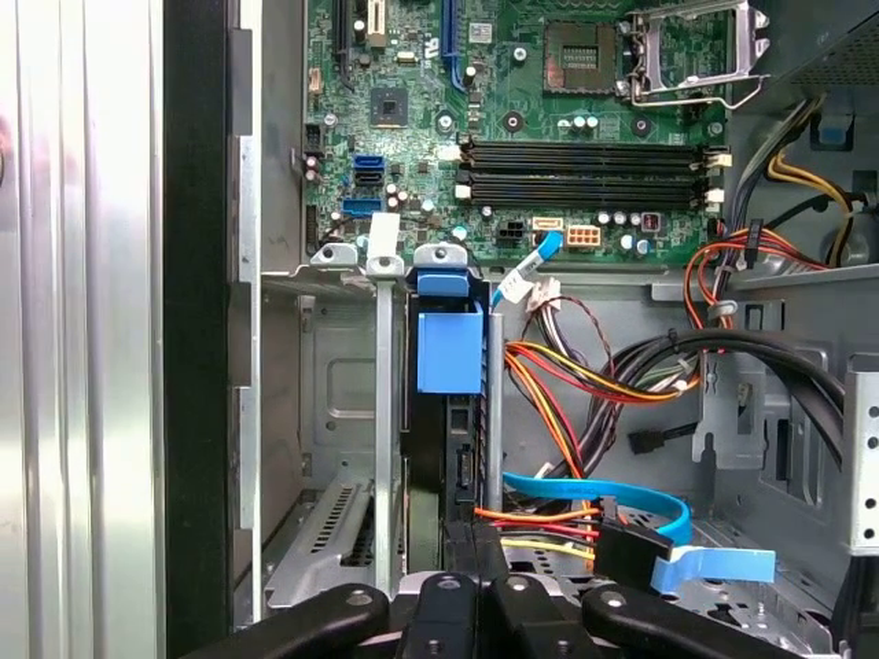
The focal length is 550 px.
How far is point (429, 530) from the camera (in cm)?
18.3
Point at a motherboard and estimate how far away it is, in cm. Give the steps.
Pixel: (477, 120)
Opposite edges: (305, 128), (724, 134)
Size in pixels = √((724 − 305)² + (134 − 128)²) = 419 px
True size ≈ 24.2 cm
Depth = focal length × true size ÷ size in pixels = 550 × 24.2 ÷ 419 = 31.8 cm
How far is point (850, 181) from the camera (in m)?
0.326
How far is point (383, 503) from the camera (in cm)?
18.2
